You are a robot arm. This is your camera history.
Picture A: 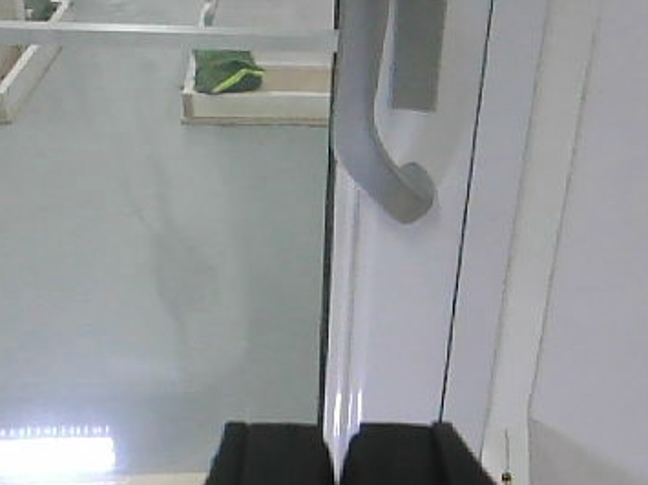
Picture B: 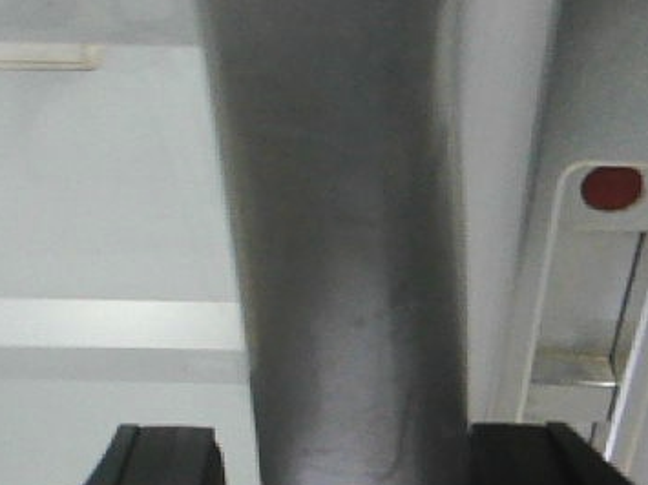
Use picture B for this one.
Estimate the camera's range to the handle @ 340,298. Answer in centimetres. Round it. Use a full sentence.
From where the picture was taken, the handle @ 340,298 is about 8 cm away.
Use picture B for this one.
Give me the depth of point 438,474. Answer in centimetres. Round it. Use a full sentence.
Measured from the camera, point 438,474 is 9 cm away.
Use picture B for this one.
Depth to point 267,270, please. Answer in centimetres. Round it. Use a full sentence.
Looking through the camera, point 267,270 is about 8 cm away.
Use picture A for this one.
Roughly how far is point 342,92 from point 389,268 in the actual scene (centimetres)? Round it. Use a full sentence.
A straight line from point 342,92 to point 389,268 would be 13 cm long.
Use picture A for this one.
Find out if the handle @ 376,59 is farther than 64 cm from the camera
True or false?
false
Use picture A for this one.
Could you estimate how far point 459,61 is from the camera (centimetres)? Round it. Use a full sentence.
Measured from the camera, point 459,61 is 50 cm away.
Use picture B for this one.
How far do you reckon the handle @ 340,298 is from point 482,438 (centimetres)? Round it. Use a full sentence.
The direct distance between the handle @ 340,298 and point 482,438 works out to 3 cm.
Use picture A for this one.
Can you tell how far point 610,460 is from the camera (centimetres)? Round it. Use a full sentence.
From the look of it, point 610,460 is 66 cm from the camera.
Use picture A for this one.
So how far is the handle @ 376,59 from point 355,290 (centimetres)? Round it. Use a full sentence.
The distance separating the handle @ 376,59 and point 355,290 is roughly 16 cm.
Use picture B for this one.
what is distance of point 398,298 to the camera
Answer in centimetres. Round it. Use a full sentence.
The estimated depth of point 398,298 from the camera is 8 cm.
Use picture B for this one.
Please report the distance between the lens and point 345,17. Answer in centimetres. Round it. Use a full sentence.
The estimated depth of point 345,17 from the camera is 7 cm.
